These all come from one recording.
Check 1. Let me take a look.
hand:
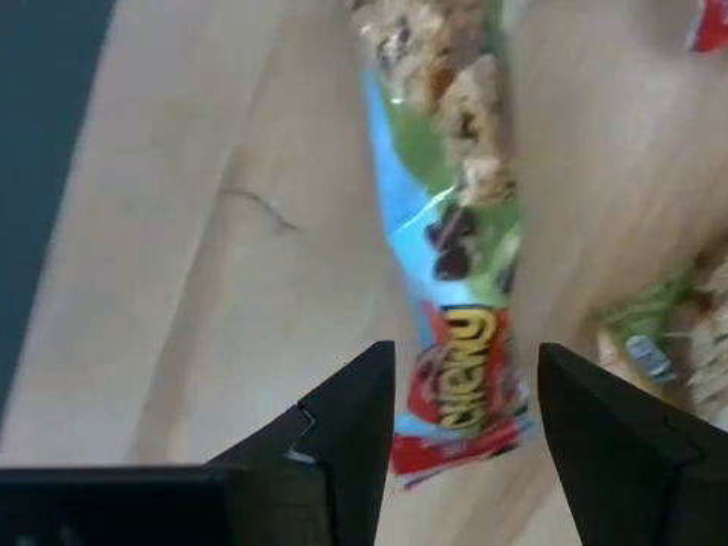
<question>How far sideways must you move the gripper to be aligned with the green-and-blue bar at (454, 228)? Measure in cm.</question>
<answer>Left 0.4 cm</answer>
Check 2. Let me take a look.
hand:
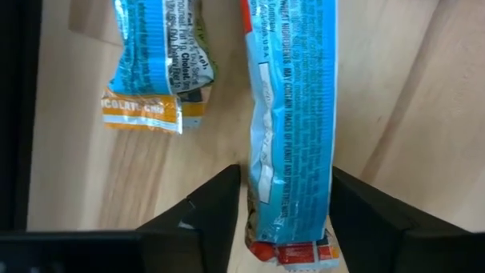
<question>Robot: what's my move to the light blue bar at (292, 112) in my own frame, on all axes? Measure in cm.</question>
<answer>Right 0.0 cm / up 3.4 cm / back 2.0 cm</answer>
